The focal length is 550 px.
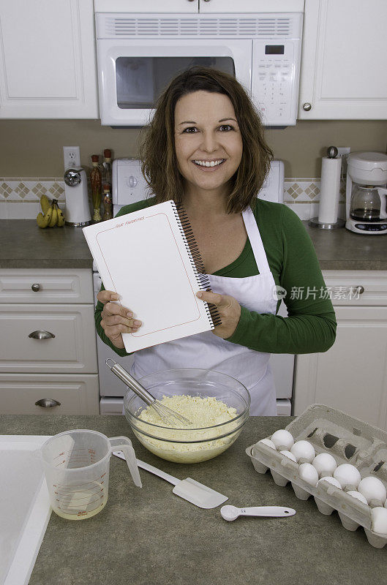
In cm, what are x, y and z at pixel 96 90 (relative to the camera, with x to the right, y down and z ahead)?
(-40, -82, 226)

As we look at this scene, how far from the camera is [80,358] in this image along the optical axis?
2283 mm

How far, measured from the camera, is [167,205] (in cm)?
106

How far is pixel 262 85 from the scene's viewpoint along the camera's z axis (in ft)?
7.18

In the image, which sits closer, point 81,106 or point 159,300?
point 159,300

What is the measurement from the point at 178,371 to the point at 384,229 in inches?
61.9

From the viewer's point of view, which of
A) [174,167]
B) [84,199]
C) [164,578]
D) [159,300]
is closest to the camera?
[164,578]

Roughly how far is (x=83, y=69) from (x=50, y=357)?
1175 mm

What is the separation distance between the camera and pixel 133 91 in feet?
7.24

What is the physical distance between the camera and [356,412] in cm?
233

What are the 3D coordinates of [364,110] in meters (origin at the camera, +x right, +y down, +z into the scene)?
(0.70, -0.75, 2.28)

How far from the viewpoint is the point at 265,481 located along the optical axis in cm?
92

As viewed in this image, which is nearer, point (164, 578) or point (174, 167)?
point (164, 578)

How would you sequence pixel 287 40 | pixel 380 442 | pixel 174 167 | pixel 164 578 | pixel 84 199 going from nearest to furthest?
pixel 164 578 < pixel 380 442 < pixel 174 167 < pixel 287 40 < pixel 84 199

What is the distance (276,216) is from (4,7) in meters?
1.53

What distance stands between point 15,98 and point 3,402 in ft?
4.16

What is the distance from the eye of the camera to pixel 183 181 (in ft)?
4.58

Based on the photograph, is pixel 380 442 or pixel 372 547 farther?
pixel 380 442

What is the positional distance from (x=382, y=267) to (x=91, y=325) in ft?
3.78

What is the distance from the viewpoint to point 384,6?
2.15 metres

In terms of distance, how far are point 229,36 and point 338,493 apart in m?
1.85

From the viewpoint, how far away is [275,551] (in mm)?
780

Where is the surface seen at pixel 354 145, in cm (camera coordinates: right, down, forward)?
(77, -70, 265)
